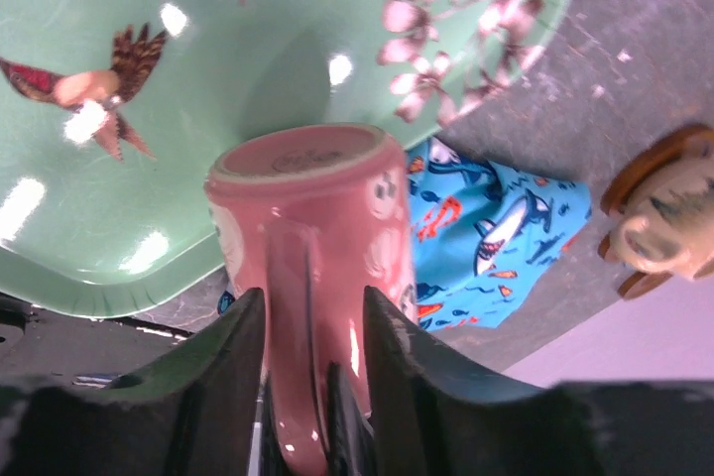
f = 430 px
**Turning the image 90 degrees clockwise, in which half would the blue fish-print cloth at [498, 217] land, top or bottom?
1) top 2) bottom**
2

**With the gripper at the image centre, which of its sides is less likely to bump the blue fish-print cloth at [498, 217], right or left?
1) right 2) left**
2

